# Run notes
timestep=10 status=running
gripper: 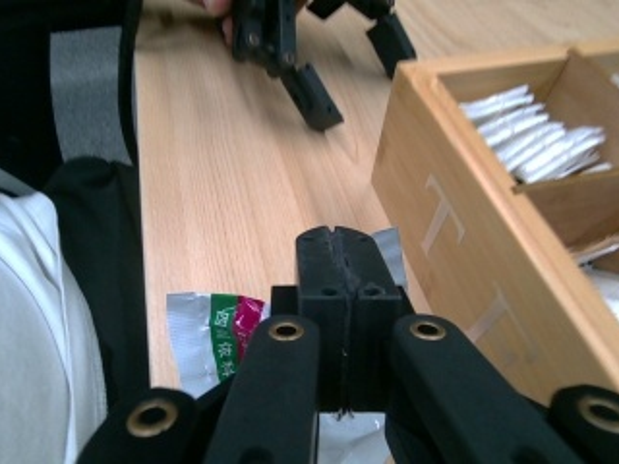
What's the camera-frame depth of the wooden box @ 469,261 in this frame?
15.7 centimeters

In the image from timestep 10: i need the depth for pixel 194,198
22.9 centimeters

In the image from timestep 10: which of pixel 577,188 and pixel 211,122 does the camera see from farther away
pixel 211,122

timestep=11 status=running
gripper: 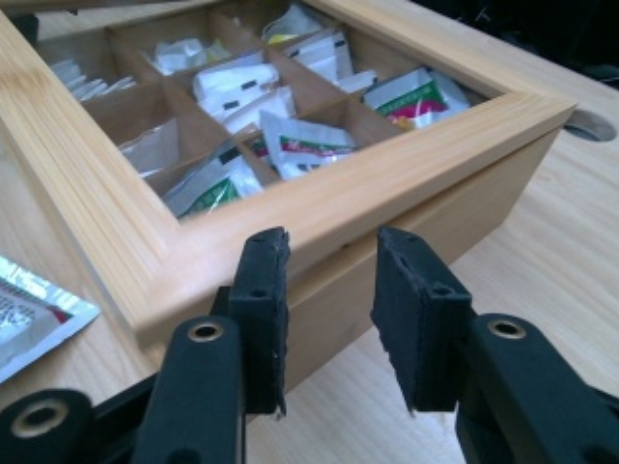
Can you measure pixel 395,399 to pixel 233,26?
24.2 centimeters

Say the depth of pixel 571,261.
25.6 centimeters

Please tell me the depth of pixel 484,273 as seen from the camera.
24.5 centimeters

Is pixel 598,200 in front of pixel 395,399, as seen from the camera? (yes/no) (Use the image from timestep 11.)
no

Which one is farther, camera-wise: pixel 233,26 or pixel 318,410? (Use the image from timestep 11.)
pixel 233,26

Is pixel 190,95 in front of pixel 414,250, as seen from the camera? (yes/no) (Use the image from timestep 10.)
no

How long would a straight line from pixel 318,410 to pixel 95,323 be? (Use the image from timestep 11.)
11.6 centimeters

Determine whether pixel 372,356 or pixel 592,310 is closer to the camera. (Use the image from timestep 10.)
pixel 372,356

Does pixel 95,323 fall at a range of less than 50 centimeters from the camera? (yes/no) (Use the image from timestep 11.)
yes

